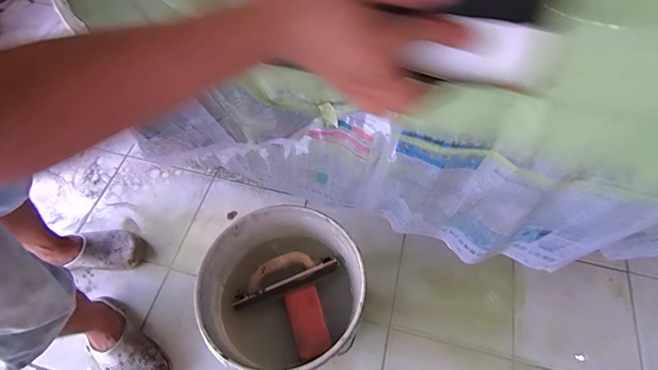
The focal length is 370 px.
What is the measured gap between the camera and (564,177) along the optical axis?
45.3cm

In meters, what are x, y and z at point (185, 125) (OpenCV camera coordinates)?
(-0.237, -0.098, 0.604)

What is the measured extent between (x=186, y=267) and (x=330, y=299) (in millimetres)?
458

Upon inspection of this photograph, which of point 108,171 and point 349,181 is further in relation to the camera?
point 108,171

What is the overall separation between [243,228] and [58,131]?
1.712 ft

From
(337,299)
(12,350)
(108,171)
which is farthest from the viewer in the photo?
(108,171)

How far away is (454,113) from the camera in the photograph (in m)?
0.420

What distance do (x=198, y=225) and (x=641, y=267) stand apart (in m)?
1.280

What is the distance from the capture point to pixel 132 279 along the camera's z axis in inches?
40.34

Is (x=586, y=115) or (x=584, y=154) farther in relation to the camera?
(x=584, y=154)

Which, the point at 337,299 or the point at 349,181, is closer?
the point at 349,181

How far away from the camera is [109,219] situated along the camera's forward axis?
109.3 centimetres

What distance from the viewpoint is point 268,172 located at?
68.0 cm

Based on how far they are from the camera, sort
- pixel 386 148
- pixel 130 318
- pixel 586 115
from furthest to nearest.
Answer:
1. pixel 130 318
2. pixel 386 148
3. pixel 586 115

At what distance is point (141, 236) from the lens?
3.479 ft

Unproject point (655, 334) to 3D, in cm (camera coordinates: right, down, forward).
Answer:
(85.3, 39.0, 95.6)

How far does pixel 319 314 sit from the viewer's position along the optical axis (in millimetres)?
757

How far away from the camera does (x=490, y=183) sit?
50.3 centimetres

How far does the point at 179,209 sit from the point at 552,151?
990 millimetres

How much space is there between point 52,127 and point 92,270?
0.947 metres

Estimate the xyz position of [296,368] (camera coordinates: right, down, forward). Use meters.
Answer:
(-0.052, 0.296, 0.590)

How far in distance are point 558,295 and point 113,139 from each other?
1.449 meters

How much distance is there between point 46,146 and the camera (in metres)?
0.230
